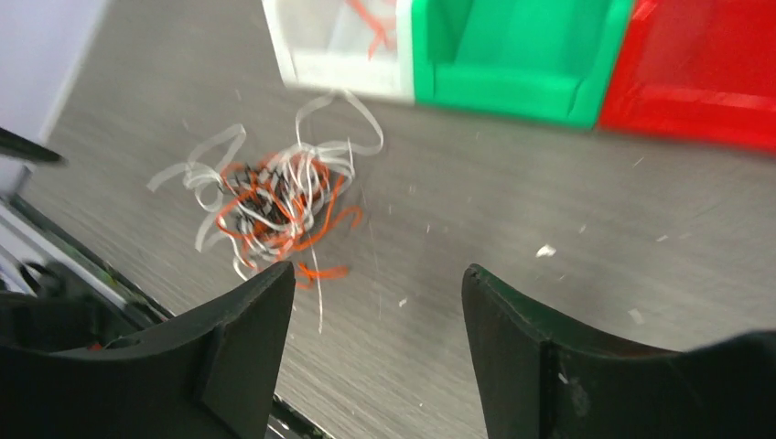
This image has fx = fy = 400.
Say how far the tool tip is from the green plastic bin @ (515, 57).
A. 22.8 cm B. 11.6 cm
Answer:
A.
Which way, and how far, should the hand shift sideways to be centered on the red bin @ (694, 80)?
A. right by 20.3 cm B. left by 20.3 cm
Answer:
A.
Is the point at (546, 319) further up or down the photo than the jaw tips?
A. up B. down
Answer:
B.
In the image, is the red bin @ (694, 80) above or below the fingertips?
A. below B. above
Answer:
B.
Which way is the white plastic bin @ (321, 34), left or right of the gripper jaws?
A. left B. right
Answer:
A.
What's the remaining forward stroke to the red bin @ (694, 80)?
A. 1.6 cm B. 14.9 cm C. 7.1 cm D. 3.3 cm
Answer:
B.
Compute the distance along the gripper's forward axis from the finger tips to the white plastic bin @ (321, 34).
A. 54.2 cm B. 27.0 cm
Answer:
B.
